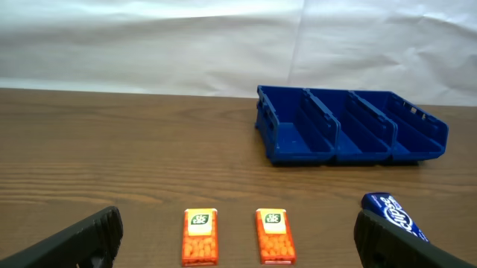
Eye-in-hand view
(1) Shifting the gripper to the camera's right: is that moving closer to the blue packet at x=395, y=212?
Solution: Yes
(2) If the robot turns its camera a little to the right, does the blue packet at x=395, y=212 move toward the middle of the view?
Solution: Yes
